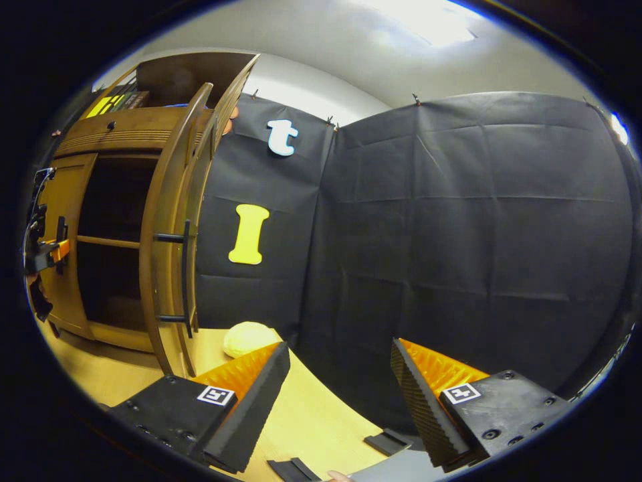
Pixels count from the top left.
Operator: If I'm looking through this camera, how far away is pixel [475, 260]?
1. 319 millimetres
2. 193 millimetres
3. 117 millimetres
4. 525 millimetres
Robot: 4
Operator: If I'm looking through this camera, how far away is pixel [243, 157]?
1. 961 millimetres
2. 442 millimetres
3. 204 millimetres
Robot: 1
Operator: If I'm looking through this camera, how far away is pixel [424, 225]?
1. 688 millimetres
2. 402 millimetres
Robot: 1
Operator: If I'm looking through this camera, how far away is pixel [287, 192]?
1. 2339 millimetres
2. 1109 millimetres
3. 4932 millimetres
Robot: 2
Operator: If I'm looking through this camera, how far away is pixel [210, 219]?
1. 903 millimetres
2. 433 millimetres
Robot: 1
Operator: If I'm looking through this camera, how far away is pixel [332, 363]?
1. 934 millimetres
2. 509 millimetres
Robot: 1
